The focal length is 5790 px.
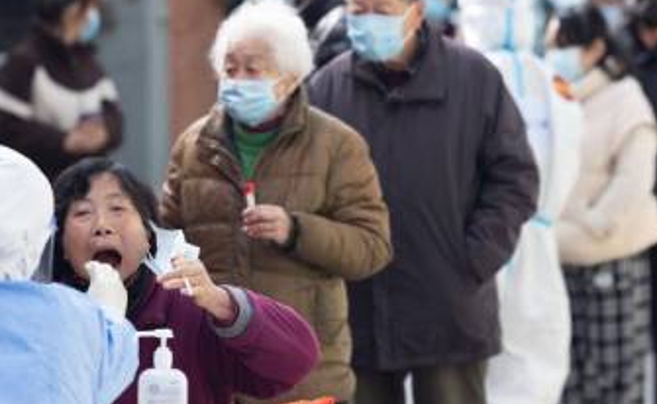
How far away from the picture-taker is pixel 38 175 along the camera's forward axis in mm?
11846

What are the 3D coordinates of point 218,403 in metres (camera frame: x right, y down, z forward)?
(-0.26, 0.47, 13.51)

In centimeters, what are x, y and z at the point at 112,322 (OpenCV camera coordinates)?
(-45, 25, 1204)

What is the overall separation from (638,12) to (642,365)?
294 centimetres

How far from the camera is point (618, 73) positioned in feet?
73.9

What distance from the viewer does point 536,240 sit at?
21.1 meters

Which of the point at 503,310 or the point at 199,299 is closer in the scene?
the point at 199,299

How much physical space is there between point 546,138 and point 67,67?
4.23m

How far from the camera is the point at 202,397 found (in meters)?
13.4

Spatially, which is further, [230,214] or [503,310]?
[503,310]

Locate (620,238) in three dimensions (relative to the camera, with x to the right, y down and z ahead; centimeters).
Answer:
(112, 14, 2228)

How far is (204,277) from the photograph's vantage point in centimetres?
1299

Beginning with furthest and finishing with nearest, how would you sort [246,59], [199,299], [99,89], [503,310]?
[99,89]
[503,310]
[246,59]
[199,299]

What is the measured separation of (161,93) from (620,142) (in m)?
15.5

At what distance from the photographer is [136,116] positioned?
3716 centimetres

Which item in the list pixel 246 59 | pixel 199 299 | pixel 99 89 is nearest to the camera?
pixel 199 299

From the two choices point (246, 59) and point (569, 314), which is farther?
point (569, 314)

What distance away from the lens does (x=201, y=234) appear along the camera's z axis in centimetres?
1593

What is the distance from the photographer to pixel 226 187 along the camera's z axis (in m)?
15.9

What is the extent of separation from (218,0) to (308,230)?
81.9 feet

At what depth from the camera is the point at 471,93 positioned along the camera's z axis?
1789cm

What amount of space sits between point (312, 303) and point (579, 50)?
22.0 feet

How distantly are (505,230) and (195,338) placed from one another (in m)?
4.73
